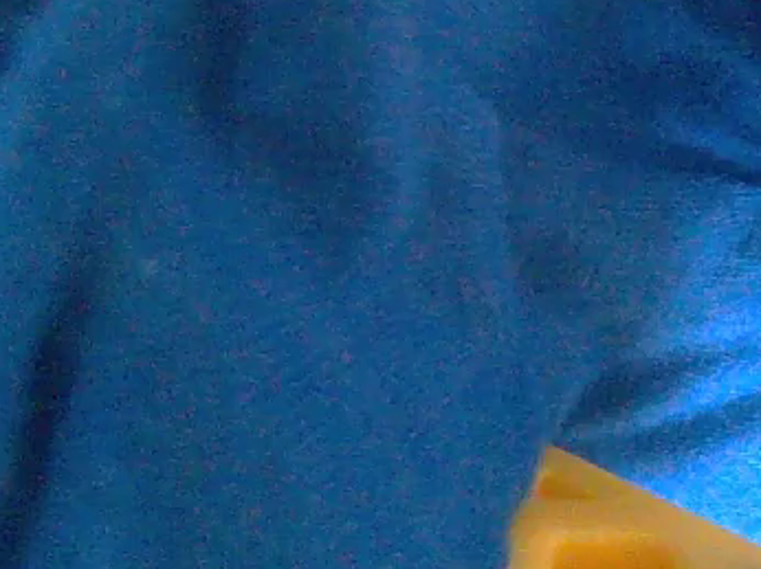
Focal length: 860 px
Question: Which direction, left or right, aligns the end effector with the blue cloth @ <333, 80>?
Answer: From what I can see, left.

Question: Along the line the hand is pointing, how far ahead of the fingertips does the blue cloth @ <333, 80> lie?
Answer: About 0.008 m.

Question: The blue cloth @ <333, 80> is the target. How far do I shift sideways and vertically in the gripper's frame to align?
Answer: Move the gripper 0.014 m left and 0.044 m up.

